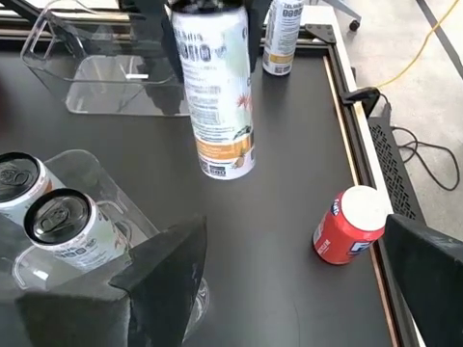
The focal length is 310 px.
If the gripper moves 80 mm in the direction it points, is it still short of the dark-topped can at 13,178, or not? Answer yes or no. yes
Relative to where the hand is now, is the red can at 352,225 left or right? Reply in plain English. To bring the tool in line with the red can at 352,225, nudge it right.
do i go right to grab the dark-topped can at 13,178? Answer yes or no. no
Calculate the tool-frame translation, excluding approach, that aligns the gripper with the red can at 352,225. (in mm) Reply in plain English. Aligning the claw with the red can at 352,225 in the gripper's own frame takes 82 mm right and 112 mm down.
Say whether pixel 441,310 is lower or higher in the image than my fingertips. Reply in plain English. Pixel 441,310 is lower in the image.
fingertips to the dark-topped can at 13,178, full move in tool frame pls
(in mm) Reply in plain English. The fingertips will meet the dark-topped can at 13,178 after a gripper-frame move of 243 mm left, 48 mm down and 169 mm forward.
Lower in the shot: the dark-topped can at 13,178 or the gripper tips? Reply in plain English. The gripper tips are lower in the shot.
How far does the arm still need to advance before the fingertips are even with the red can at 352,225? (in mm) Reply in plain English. The axial distance from the jaws to the red can at 352,225 is 198 mm.
